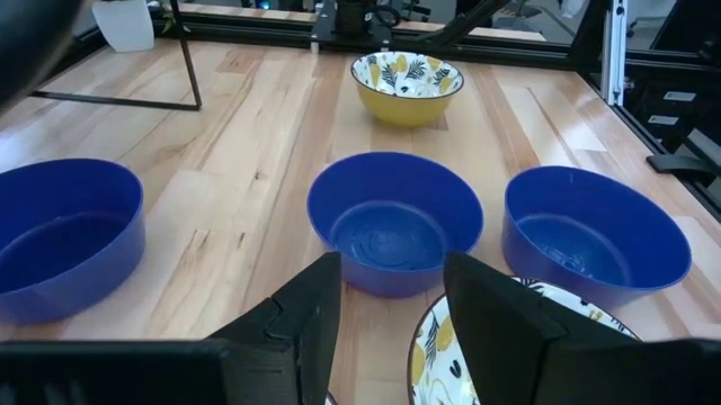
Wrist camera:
<question>please estimate depth for the spot at 181,113
Roughly is fine.</question>
<answer>41 centimeters</answer>
<question>Depth estimate for the spot at 348,126, please. Roughly is fine.</question>
<answer>41 centimeters</answer>
<question>Estimate depth: the patterned bowl at 434,360. Roughly is fine.</question>
<answer>18 centimeters</answer>
